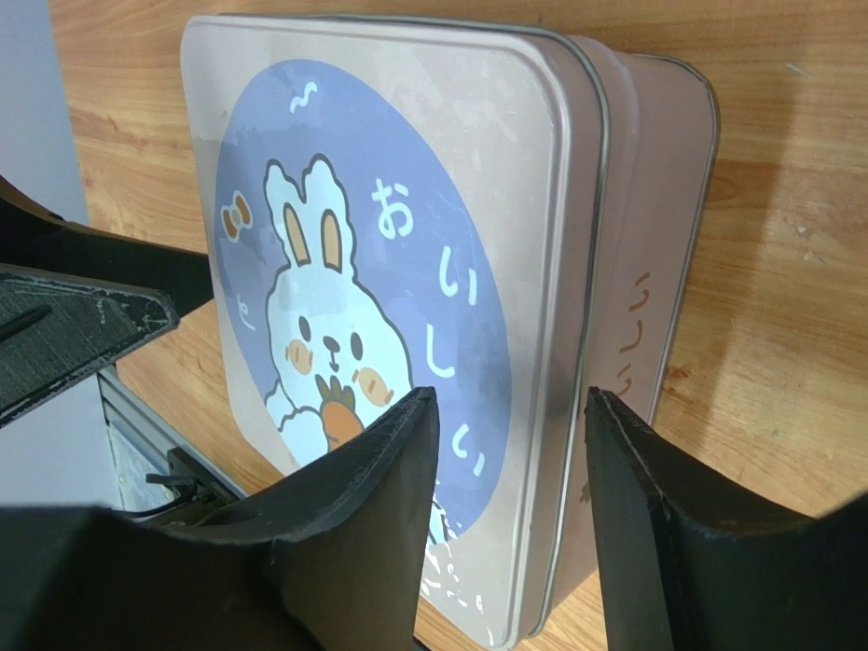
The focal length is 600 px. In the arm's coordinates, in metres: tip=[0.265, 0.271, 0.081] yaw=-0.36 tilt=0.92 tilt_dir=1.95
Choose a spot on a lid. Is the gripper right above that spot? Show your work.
Lid: pixel (400, 133)
Spot straight below the gripper: (510, 401)
Offset right in the image: about -0.031 m
Offset up in the image: about 0.065 m
Image right, in the arm's axes = (cos(yaw), sin(yaw)) = (cos(-0.36), sin(-0.36)) = (0.936, -0.352)
Image up, in the arm's axes = (-sin(yaw), cos(yaw)) = (0.352, 0.936)
Move = offset right * image right + offset up * image up = -0.031 * (0.936, -0.352) + 0.065 * (0.352, 0.936) = (-0.006, 0.072) m
Goal = tip + move = (0.265, 0.271) + (-0.006, 0.072) = (0.259, 0.343) m
Distance to move = sqrt((-0.006)^2 + 0.072^2) = 0.072 m
Lined up (within 0.02 m)? 0.072 >= 0.02, so no
